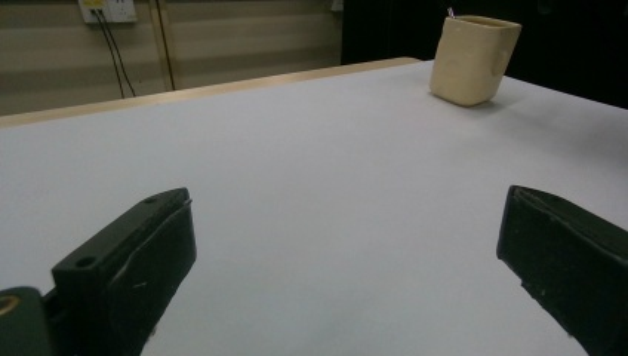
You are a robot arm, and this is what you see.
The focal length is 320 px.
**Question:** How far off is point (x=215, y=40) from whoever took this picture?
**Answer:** Approximately 1.490 m.

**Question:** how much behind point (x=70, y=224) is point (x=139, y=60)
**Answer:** Approximately 1.098 m.

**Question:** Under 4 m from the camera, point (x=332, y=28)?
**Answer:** Yes.

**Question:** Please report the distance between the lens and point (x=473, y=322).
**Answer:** Approximately 0.187 m.

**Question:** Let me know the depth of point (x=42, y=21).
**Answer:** Approximately 1.089 m.

